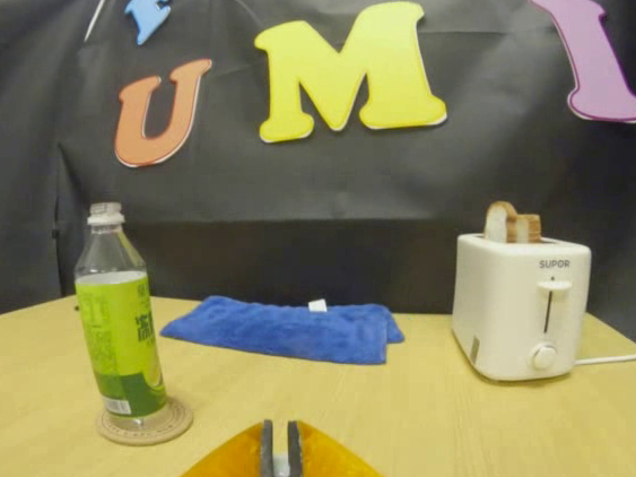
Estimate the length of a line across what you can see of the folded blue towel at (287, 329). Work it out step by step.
Physical span ~ 35.7 cm
Endpoints: (169, 322), (403, 337)
Span in the image = sqrt((403 - 169)**2 + (337 - 322)**2) = 234 px
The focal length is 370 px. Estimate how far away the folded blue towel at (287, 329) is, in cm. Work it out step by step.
Distance from the camera = focal length * physical span / span in the image = 370 * 35.7 / 234 = 56.4 cm
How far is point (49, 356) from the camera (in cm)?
45.1
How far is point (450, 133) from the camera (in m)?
0.518
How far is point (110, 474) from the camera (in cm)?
21.5
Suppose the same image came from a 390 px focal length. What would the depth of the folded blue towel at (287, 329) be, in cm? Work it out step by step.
Distance from the camera = focal length * physical span / span in the image = 390 * 35.7 / 234 = 59.5 cm
